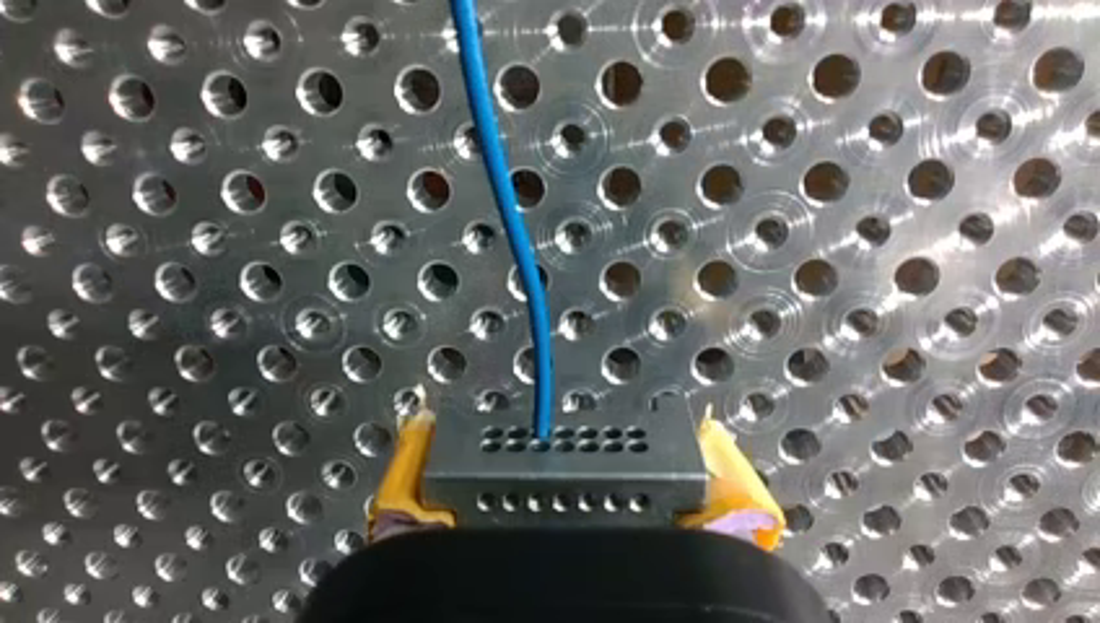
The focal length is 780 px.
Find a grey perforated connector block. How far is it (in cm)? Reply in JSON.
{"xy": [616, 473], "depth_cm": 11.9}
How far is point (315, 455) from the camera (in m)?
0.192
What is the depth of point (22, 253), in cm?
17.8
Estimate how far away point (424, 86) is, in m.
0.161
